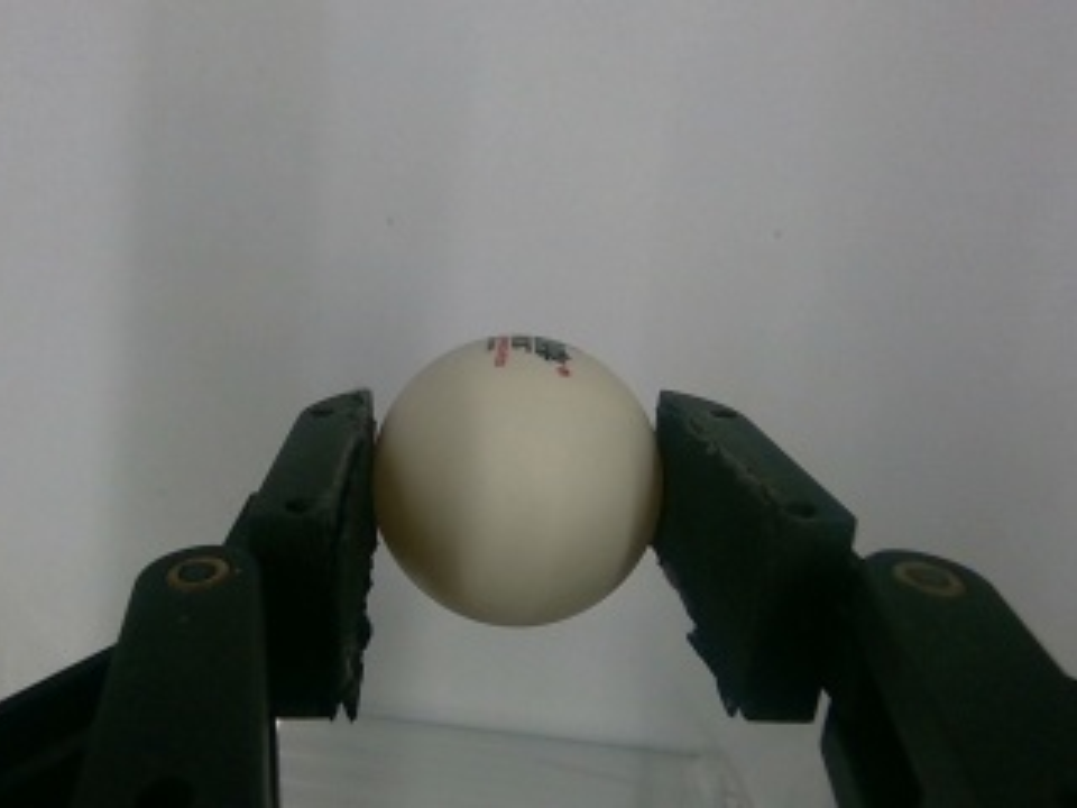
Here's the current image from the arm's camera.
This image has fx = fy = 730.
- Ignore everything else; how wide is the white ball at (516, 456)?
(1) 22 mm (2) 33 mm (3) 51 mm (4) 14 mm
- 2
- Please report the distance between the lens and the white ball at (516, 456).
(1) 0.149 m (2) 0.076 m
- 2
